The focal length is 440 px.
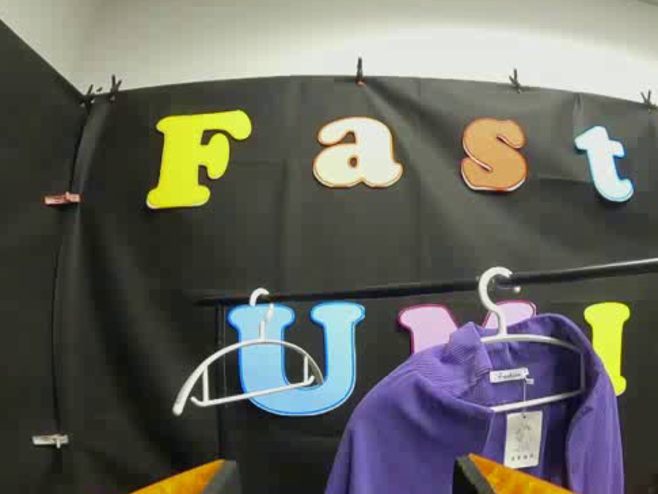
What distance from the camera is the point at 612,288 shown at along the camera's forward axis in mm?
1027

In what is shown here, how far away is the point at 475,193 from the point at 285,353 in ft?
2.292

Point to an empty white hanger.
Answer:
(243, 367)

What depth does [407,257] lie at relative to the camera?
1100 millimetres

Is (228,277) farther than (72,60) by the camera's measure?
No

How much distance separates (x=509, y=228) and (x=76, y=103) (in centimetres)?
134.3

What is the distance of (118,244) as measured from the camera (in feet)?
3.562

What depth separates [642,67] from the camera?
5.231 feet

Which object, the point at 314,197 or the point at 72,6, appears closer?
the point at 314,197

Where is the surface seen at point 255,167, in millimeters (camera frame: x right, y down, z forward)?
(-199, -245, 1148)

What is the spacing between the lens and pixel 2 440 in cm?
69.2

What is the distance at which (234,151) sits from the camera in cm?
115.9

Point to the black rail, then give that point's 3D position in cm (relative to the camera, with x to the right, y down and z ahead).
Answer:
(643, 265), at (37.0, 2.0, 41.3)

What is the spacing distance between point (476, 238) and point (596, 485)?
798 millimetres

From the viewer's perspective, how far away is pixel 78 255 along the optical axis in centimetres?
105.9

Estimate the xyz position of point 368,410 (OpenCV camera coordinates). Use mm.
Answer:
(43, 206, 449)

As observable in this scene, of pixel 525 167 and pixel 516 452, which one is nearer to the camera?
pixel 516 452

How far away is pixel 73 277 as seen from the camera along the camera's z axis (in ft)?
3.401

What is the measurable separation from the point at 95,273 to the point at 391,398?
0.940 metres
